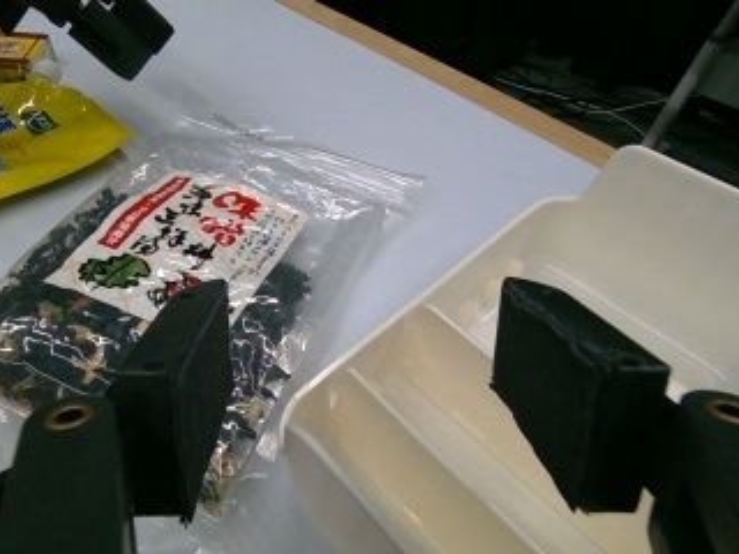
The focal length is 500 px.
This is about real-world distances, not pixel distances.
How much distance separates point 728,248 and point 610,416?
9.41 inches

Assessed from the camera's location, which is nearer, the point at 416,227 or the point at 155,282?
the point at 155,282

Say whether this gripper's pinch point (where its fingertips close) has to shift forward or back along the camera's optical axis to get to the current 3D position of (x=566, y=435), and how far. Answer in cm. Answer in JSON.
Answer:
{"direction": "back", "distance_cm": 3.5}

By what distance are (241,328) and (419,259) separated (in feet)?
0.425

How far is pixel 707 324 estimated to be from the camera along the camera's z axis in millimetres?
282

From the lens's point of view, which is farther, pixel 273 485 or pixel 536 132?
pixel 536 132

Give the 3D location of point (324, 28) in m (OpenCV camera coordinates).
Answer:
(-0.049, -0.266, 0.533)

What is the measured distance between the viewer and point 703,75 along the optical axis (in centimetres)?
148.4

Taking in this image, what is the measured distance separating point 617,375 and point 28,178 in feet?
1.166

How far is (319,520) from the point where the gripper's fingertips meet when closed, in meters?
0.111

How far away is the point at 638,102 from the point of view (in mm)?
1973

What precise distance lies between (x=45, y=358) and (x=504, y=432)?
0.210 m

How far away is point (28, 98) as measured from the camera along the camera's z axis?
36.2 cm

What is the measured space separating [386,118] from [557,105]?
1.704m

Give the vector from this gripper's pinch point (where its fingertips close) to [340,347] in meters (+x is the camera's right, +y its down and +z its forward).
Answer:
(-0.014, 0.032, 0.159)

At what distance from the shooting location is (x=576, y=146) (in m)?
0.464

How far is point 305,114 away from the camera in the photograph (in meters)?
0.419

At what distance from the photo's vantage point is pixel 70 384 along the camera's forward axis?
0.685 feet

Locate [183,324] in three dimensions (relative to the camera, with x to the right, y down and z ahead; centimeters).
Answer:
(-3.0, 0.8, 7.8)

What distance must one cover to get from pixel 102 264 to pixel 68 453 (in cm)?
22.4

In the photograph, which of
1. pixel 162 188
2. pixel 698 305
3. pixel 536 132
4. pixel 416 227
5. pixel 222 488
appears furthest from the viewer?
pixel 536 132

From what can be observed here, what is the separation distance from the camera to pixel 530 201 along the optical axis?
377mm

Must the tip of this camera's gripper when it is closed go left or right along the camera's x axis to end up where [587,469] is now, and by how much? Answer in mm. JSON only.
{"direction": "right", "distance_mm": 33}

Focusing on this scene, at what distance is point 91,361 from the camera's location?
21.4cm

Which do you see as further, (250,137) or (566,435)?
(250,137)

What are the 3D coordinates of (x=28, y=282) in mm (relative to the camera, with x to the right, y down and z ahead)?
(-172, 3, 237)

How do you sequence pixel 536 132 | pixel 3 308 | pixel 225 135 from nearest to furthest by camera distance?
pixel 3 308, pixel 225 135, pixel 536 132
